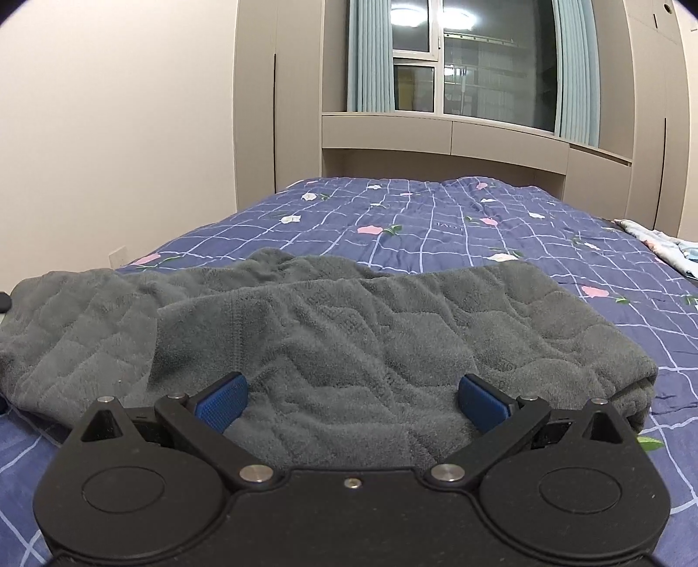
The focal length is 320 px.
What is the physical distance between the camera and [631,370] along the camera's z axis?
0.132 metres

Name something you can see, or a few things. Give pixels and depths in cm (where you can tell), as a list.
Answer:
- bedspread (436,227): 58.7 cm
- window (480,66)
- light patterned cloth (655,240)
- pants (349,314): 19.6 cm

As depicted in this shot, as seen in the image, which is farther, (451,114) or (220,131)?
(451,114)

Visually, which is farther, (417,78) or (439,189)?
(417,78)

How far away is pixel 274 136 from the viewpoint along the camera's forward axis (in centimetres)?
168.2

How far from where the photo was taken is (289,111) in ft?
5.250

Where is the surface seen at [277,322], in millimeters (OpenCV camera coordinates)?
(-40, 12, 166)

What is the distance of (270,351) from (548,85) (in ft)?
9.516

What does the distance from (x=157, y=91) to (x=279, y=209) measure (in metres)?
1.065

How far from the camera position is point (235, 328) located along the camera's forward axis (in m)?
0.158

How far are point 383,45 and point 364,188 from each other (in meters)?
1.517

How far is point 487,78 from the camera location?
192.5 cm

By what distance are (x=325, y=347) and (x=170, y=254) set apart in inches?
14.48

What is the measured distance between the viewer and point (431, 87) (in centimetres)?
195.2

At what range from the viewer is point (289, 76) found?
150.2 centimetres

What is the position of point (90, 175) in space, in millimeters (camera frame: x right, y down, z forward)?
(-961, -452, 833)

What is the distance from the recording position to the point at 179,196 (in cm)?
137.9

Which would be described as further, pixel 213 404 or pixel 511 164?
pixel 511 164
